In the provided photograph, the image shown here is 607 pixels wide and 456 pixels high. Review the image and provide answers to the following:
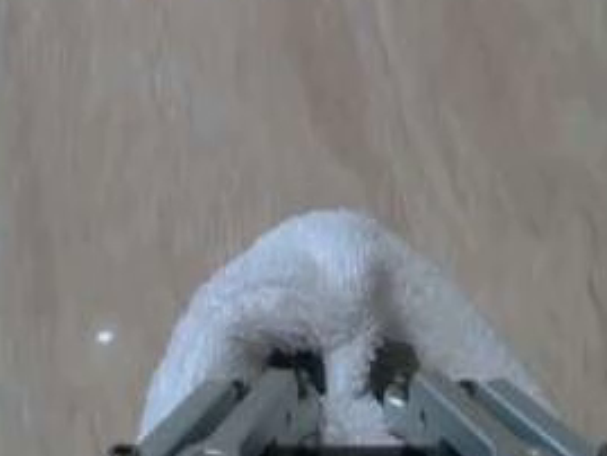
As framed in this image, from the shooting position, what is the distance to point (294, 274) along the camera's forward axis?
0.652 feet

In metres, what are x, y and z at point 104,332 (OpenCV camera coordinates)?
(-0.085, 0.033, 0.318)

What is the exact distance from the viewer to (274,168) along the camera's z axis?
32.6cm

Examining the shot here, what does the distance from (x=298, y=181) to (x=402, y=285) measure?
0.12m

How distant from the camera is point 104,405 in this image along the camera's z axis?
0.31m

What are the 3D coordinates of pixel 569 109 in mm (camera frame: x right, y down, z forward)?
(115, -39, 313)

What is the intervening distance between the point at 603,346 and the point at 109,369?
0.657ft

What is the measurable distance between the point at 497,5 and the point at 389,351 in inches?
7.03

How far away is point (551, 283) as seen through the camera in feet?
0.97

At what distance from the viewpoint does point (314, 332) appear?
0.20 metres

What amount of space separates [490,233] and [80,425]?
18.0 cm

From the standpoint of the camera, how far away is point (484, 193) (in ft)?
1.02

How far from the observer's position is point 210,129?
0.33 meters

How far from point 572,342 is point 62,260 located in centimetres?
21.8

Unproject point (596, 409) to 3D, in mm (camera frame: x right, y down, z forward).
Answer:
(111, 51, 284)

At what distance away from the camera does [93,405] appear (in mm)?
311

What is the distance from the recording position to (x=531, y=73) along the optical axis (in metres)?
0.32

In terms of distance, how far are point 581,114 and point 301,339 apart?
0.18 m
